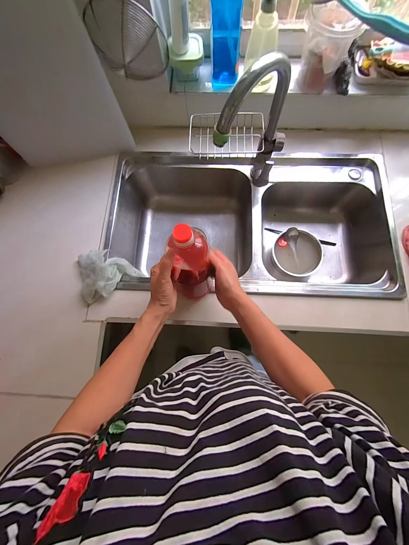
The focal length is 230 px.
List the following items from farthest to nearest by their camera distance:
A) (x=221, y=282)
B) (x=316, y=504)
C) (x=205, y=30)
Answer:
(x=205, y=30) → (x=221, y=282) → (x=316, y=504)

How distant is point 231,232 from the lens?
0.834m

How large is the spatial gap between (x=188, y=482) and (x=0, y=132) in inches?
33.56

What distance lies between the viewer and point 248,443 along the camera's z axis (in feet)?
0.716

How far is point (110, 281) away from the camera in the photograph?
580mm

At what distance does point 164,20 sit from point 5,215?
0.653m

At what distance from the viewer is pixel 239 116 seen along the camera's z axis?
556 mm

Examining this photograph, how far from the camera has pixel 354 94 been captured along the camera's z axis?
573 mm

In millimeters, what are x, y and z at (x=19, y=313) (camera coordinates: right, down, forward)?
(-532, 114, 690)

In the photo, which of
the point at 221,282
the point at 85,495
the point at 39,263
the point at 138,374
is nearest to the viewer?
the point at 85,495

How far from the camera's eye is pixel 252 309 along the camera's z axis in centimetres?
41.2

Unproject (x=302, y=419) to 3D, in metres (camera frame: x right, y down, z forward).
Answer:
(0.105, 0.156, 0.248)

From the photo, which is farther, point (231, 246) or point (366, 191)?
point (231, 246)

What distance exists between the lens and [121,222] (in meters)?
0.690

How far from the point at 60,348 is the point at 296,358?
2.425ft

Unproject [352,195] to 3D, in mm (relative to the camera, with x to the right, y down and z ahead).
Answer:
(450, -237, 664)

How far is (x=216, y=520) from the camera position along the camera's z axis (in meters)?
0.182

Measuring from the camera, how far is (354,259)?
0.712 m

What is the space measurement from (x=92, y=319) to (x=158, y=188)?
1.548ft

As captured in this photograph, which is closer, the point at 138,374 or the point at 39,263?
the point at 138,374

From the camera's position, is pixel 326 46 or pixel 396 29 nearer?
pixel 396 29

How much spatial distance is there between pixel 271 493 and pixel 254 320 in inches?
9.54

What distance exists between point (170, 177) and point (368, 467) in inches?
31.61
